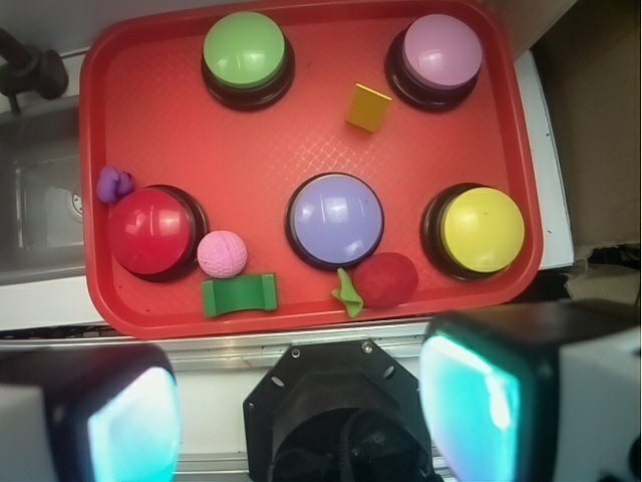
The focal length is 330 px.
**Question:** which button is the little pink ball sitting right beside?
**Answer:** it's right next to the red button.

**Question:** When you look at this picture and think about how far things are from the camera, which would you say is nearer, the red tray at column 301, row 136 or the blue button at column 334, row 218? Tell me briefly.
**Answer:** The blue button, I think.

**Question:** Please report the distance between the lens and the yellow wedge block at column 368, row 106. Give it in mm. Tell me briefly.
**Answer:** Depth: 266 millimeters.

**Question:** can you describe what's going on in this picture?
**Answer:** a red tray holds five round push buttons in different colours, along with a few small toys and blocks. it sits on a white surface beside a sink, and the gripper's two fingers show at the bottom with a bright cyan glow.

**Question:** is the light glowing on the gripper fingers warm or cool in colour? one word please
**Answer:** cool

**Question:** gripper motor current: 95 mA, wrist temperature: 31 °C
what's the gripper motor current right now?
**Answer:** 95 mA

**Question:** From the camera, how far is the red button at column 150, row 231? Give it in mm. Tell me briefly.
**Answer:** The depth is 257 millimeters.

